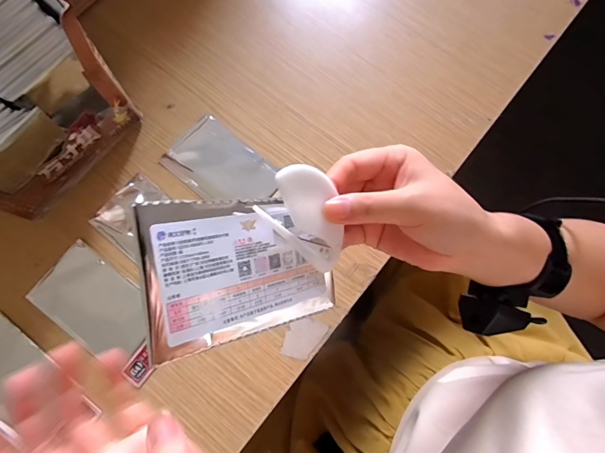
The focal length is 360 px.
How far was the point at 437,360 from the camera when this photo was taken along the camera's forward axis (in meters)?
0.453

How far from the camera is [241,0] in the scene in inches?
17.52

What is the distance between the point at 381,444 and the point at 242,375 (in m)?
0.205

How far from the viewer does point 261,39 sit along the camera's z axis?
0.433 meters

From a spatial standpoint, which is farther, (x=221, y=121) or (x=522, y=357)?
(x=522, y=357)

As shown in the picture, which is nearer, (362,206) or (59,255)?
(362,206)

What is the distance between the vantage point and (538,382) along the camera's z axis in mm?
277

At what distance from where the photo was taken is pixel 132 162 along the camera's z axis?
1.299 feet

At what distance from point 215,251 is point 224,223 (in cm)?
1.5

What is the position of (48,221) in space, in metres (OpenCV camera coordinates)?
(-0.266, -0.005, 0.378)

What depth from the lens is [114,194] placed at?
0.383m

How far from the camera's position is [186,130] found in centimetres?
40.2

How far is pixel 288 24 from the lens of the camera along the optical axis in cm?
43.9

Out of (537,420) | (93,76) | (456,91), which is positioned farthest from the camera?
(456,91)

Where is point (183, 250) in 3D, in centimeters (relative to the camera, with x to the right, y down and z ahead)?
(-5.6, 1.1, 17.1)

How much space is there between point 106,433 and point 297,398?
376 millimetres

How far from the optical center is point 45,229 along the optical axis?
14.82 inches

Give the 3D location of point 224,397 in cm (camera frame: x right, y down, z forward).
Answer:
(-7.2, 15.8, 33.5)

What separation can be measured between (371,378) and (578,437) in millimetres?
286

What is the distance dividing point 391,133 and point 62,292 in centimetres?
37.9

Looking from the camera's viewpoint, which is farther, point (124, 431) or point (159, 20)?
point (159, 20)

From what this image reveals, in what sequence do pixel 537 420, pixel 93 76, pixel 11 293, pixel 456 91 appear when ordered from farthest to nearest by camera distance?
pixel 456 91 → pixel 11 293 → pixel 93 76 → pixel 537 420

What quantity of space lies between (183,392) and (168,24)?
416 millimetres
